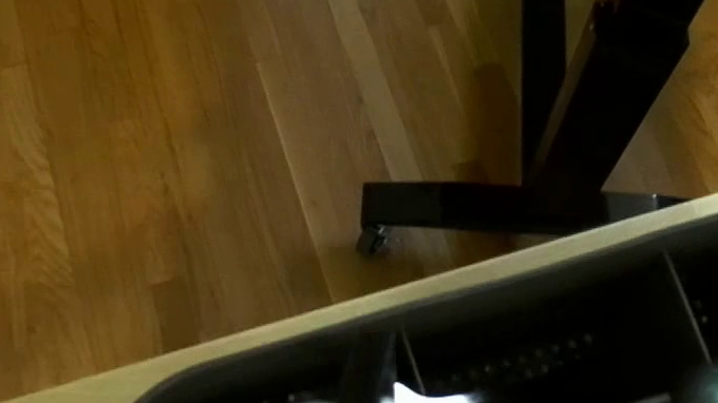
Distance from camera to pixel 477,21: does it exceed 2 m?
no
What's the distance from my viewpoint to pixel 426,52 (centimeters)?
153.2 cm
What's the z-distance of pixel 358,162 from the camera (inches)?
56.8 in
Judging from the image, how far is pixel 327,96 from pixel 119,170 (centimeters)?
39.7 cm
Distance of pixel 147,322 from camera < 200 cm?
yes
